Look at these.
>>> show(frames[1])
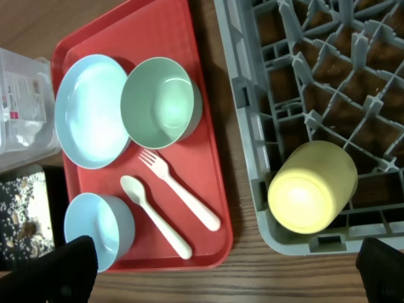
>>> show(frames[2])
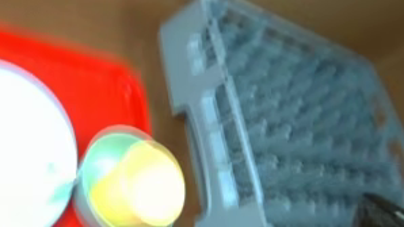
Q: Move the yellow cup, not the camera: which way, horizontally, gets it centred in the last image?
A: right
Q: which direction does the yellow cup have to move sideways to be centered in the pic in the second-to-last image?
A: left
